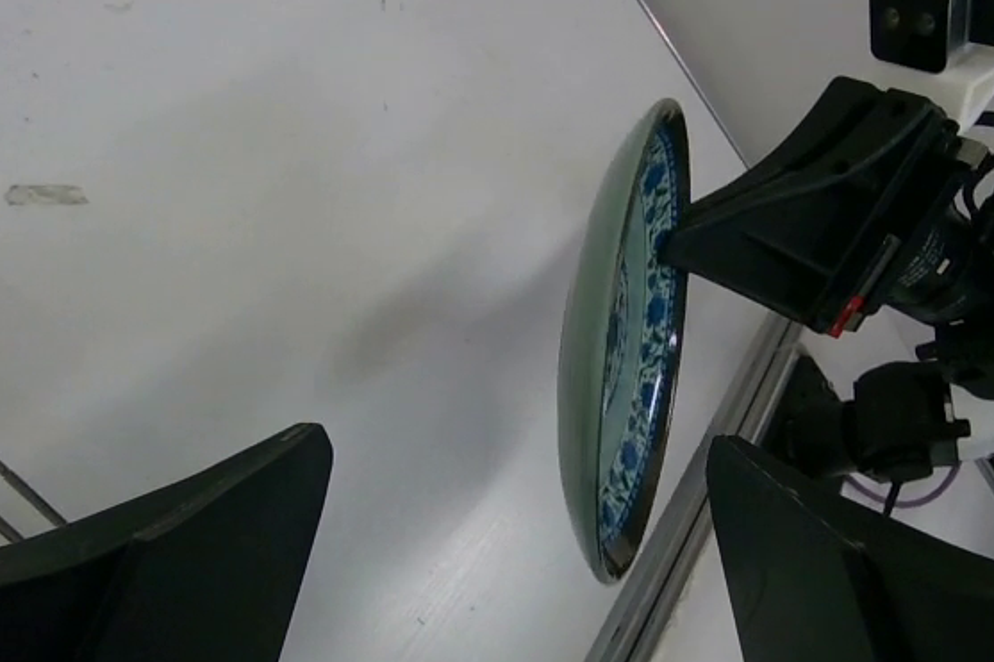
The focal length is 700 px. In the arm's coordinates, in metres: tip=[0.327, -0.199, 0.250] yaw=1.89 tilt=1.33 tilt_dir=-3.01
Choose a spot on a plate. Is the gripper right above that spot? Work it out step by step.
Plate: pixel (632, 379)
Spot straight below the gripper: (221, 551)
Error right in the picture ≈ 0.099 m
Error up in the picture ≈ 0.058 m
Picture right, in the arm's axes = (cos(yaw), sin(yaw)) = (cos(1.89), sin(1.89)) = (-0.314, 0.949)
Picture up, in the arm's axes = (-sin(yaw), cos(yaw)) = (-0.949, -0.314)
Move = error right · picture right + error up · picture up = 0.099 · (-0.314, 0.949) + 0.058 · (-0.949, -0.314) = (-0.086, 0.076) m
Goal = tip + move = (0.327, -0.199) + (-0.086, 0.076) = (0.241, -0.123) m
Distance to move = √((-0.086)² + 0.076²) = 0.115 m
Lined up (within 0.02 m)? 0.115 ≥ 0.02, so no
